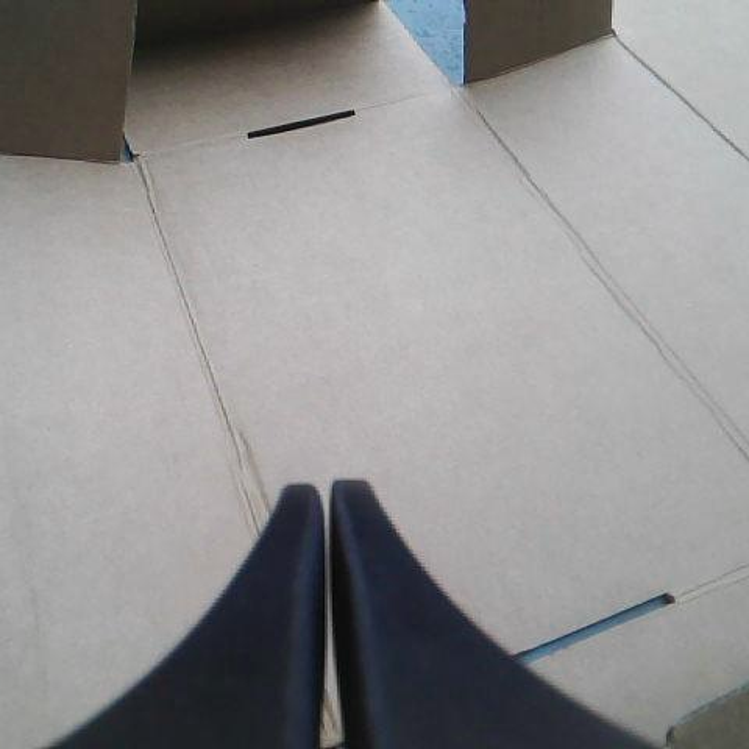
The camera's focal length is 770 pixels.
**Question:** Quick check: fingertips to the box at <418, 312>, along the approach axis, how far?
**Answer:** 0.212 m.

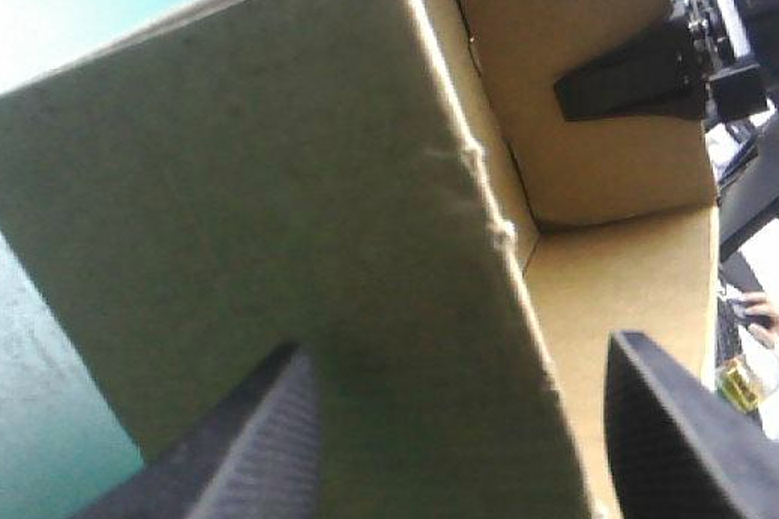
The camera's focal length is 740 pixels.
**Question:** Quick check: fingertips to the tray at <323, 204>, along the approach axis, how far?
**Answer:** 0.007 m.

